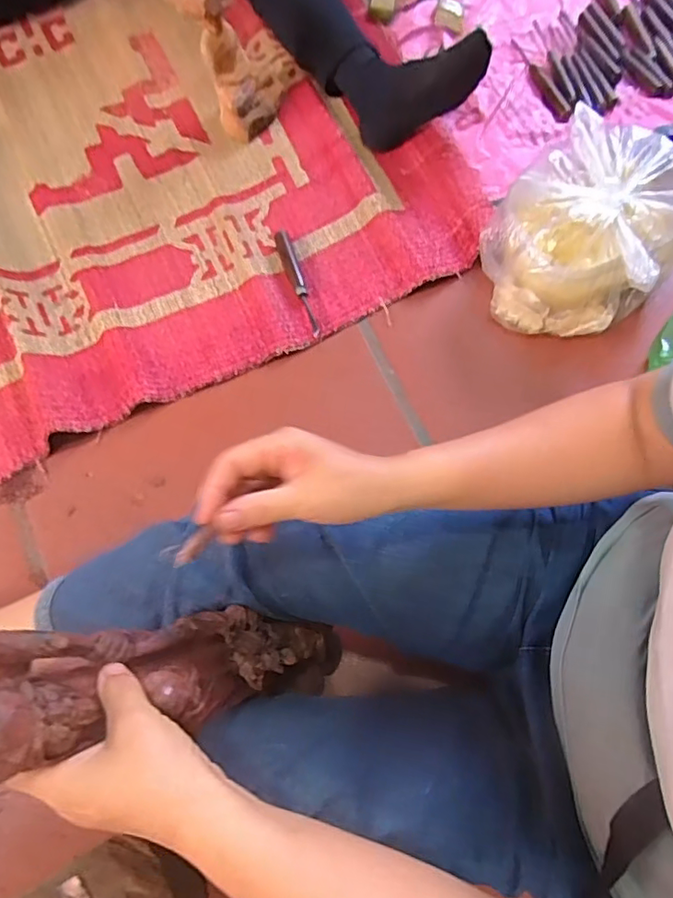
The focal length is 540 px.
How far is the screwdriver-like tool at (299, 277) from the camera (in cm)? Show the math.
Edges: (278, 231), (319, 336)
Real size parallel to the image plane ≈ 16.1 cm
Size in pixels = √((319 − 278)² + (336 − 231)²) = 113 px
Depth = focal length × real size / size in pixels = 540 × 16.1 / 113 = 76.9 cm
